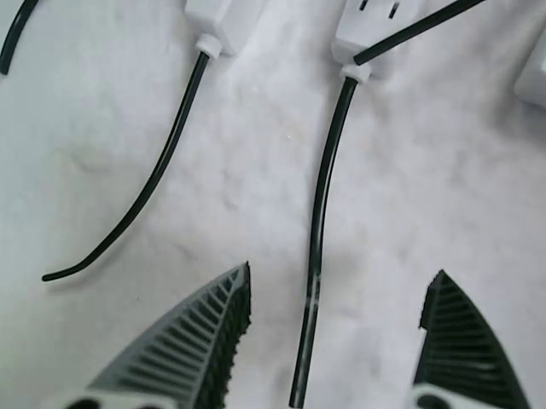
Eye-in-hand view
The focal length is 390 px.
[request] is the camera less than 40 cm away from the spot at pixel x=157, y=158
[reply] yes
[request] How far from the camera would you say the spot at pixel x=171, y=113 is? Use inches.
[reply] About 6.6 in.
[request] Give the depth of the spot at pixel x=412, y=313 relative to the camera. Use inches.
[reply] Roughly 5.6 in from the viewpoint.
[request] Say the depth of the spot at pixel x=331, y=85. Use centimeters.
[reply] About 15.5 cm.
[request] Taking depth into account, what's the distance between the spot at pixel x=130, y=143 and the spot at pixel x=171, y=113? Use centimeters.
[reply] Approximately 2.2 cm.
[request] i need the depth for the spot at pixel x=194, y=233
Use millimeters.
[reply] Close to 160 mm.
